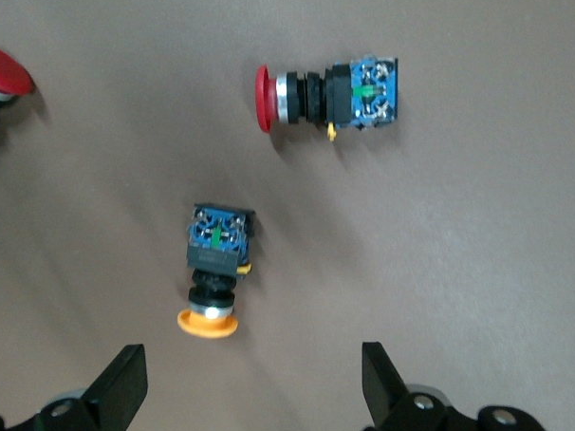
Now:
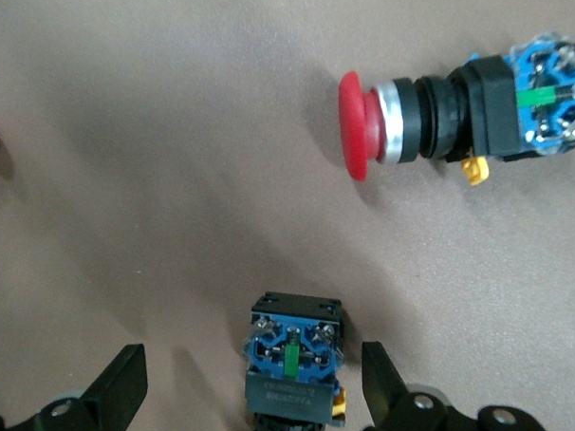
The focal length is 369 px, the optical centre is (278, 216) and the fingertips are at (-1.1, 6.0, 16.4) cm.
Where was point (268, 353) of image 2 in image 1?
[202, 233]
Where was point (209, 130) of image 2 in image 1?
[180, 93]
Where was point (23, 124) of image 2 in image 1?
[53, 76]
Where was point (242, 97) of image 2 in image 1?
[203, 72]
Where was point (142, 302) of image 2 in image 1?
[128, 205]
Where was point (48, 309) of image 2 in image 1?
[65, 205]
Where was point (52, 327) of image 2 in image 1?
[67, 218]
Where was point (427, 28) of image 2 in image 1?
[322, 39]
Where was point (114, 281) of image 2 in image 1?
[110, 190]
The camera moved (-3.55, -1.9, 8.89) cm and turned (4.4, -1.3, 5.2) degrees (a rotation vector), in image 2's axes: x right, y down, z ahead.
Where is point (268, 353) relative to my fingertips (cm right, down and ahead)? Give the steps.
Same point in image 1: (202, 233)
Lens distortion: small
Without the rotation = (202, 233) rotated by (-4.4, 1.3, -5.2) degrees = (213, 268)
Shift in y = 268 - 353 = -85 px
Pixels from centre = 268 - 216 = 52 px
Depth = (focal length * move down - pixels from centre * move ahead) / shift = (369 * (-1.9) - 52 * 8.89) / (-85) = (-701.1 - 462.28) / (-85) = -1163.38 / (-85) = 13.7 cm
Right of the camera = (x - centre x) * depth / focal length = (268 - 278) * 13.7 / 369 = -0.4 cm
Down from the camera = (y - centre y) * depth / focal length = (353 - 216) * 13.7 / 369 = 5.1 cm
From the fingertips = (right, down, depth) - fingertips = (-0.4, 5.1, 13.7) - (-1.1, 6.0, 16.4) = (0.7, -0.9, -2.7) cm
Between the fingers? maybe
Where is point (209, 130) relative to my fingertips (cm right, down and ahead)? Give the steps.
Same point in image 1: (180, 93)
Lens distortion: small
Without the rotation = (180, 93) rotated by (-4.4, 1.3, -5.2) degrees = (182, 133)
Shift in x = 182 - 209 = -27 px
Pixels from centre = 182 - 278 = -96 px
Depth = (focal length * move right - pixels from centre * move ahead) / shift = (369 * (-3.55) - (-96) * 8.89) / (-27) = (-1309.95 - (-853.44)) / (-27) = -456.51 / (-27) = 16.9 cm
Right of the camera = (x - centre x) * depth / focal length = (209 - 278) * 16.9 / 369 = -3.2 cm
Down from the camera = (y - centre y) * depth / focal length = (130 - 216) * 16.9 / 369 = -3.9 cm
From the fingertips = (right, down, depth) - fingertips = (-3.2, -3.9, 16.9) - (-1.1, 6.0, 16.4) = (-2.1, -9.9, 0.5) cm
Between the fingers? no
